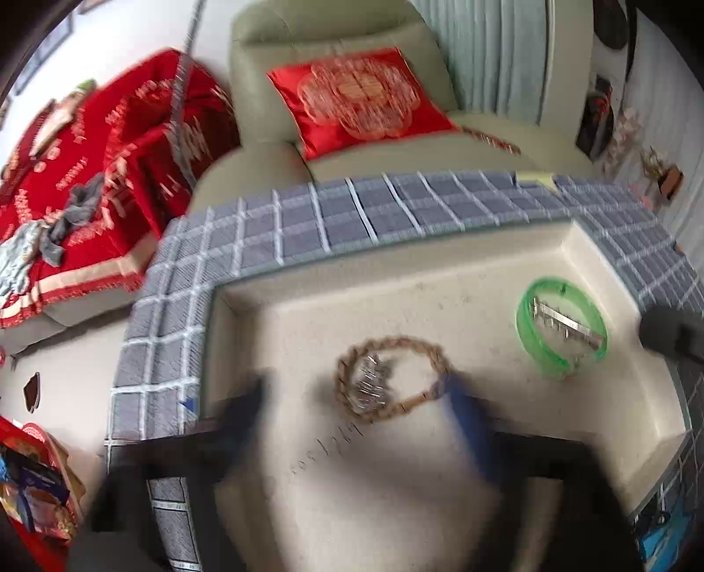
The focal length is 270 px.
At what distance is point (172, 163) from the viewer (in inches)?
19.92

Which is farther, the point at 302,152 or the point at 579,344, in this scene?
the point at 302,152

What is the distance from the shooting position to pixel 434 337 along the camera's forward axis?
15.5 cm

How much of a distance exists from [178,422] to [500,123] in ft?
3.014

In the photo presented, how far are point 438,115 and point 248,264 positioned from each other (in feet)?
2.193

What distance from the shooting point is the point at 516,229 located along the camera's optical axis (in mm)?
169

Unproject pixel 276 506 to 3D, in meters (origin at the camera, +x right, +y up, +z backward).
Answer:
(-0.040, -0.104, -0.104)

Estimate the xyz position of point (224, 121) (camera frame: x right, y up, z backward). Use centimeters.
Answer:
(-54.7, 75.1, -85.4)

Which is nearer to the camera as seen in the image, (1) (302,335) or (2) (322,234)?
(1) (302,335)

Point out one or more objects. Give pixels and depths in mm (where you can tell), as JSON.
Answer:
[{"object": "green bangle", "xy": [528, 335]}, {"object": "silver heart pendant", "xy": [370, 385], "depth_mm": 138}, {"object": "brown braided cord bracelet", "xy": [434, 352]}, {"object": "shallow cream tray", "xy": [440, 260], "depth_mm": 177}]

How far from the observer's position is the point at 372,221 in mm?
231

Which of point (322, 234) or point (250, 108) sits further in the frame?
point (250, 108)

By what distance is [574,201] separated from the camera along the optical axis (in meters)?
0.243

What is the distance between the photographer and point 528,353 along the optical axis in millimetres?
141

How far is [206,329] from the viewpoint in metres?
0.135

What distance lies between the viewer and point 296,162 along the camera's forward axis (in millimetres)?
549

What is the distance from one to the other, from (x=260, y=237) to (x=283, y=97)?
62.8 centimetres

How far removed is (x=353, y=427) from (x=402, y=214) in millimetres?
182
